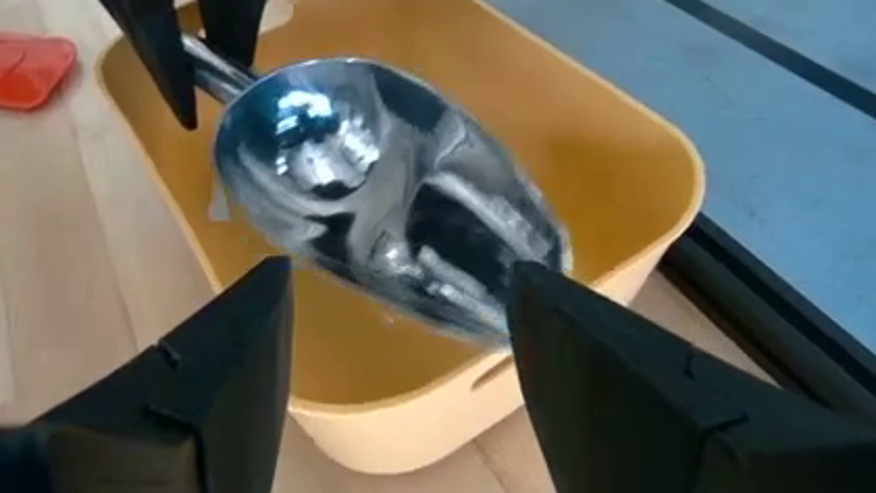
Relative to the gripper, is the orange container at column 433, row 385 on the left? -> No
What's the lateral misalignment of the silver scoop relative to the jaws? -> The arm's lateral step to align the jaws with the silver scoop is 0.3 centimetres to the left.
How far is the orange container displaced vertically from the end effector's aim, in the end effector frame? -> In the gripper's own frame, the orange container's up/down displacement from the approach line is 5.0 centimetres down.
